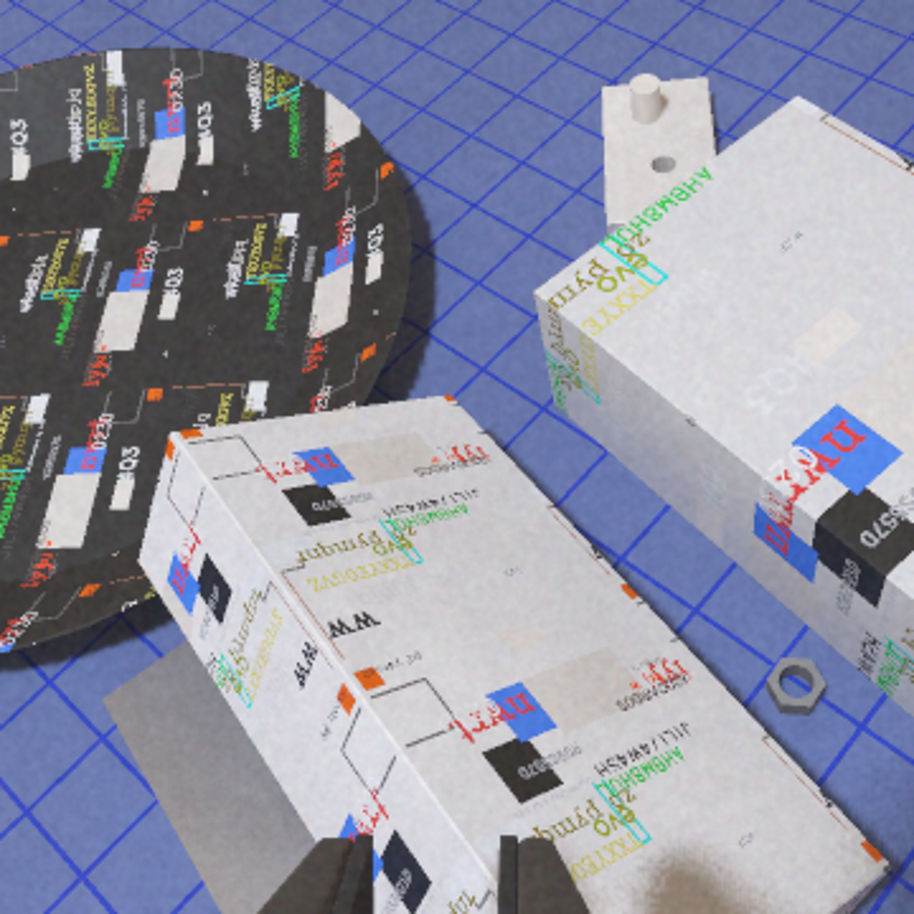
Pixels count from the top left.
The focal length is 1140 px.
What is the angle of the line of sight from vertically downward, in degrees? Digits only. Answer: 35
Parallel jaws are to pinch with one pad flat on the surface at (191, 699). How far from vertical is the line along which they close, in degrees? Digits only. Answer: 0
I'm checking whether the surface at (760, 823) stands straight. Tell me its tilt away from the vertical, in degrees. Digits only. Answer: 54
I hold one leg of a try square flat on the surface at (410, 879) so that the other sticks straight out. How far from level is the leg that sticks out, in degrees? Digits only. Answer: 36
